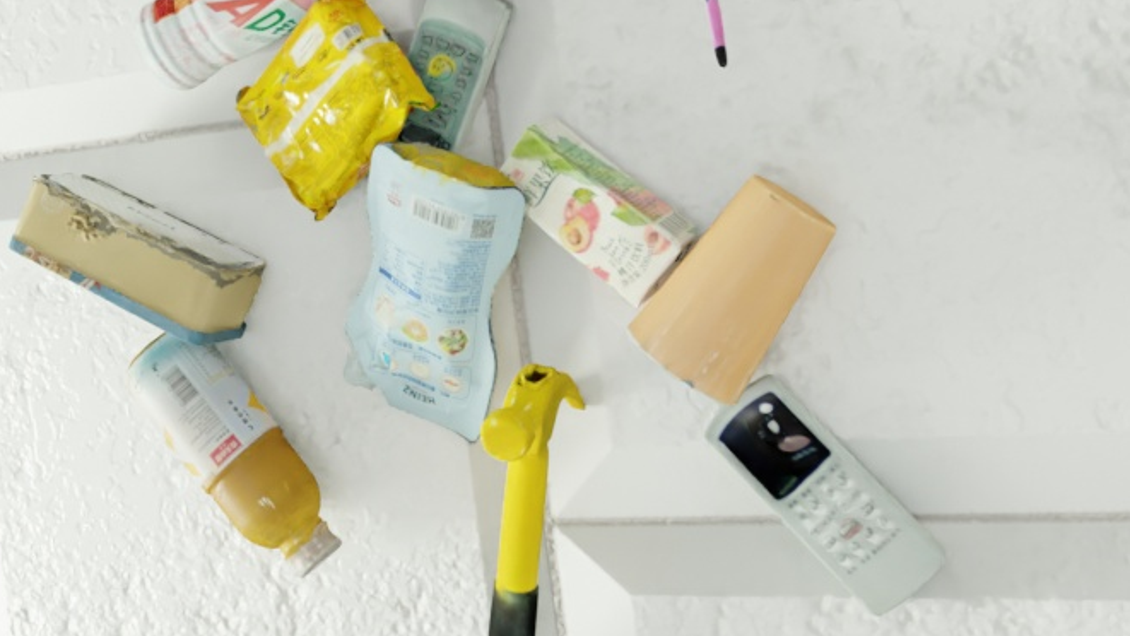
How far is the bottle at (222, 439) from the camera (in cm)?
108.7
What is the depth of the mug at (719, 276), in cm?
93.4
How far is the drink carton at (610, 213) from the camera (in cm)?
98.1
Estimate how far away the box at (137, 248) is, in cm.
110.1
